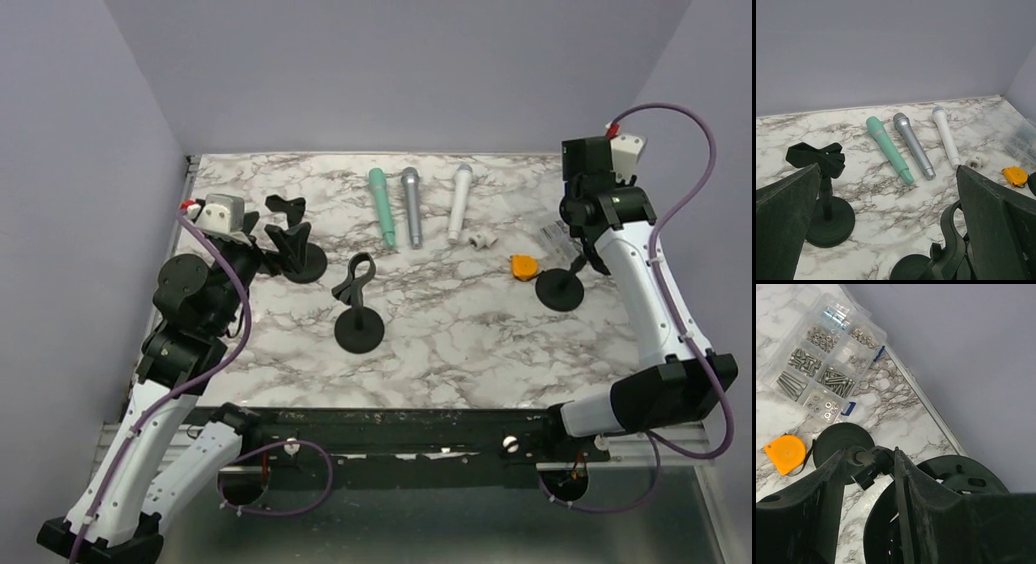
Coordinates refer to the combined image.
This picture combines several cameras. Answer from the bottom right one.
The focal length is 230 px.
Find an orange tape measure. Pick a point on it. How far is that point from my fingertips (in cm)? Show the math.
Where the fingertips would meet: pixel (870, 455), depth ≈ 14.9 cm
Orange tape measure: pixel (786, 453), depth ≈ 36.9 cm
Forward = object depth - fingertip depth = 36.9 - 14.9 = 22.0 cm
Right of the fingertips ≈ -14.5 cm
Down from the fingertips ≈ 2.6 cm
Distance = sqrt(forward^2 + right^2 + down^2) = sqrt(22.0^2 + (-14.5)^2 + 2.6^2) = 26.5 cm
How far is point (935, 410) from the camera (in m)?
0.479
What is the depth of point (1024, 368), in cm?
29.1
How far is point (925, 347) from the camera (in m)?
0.415
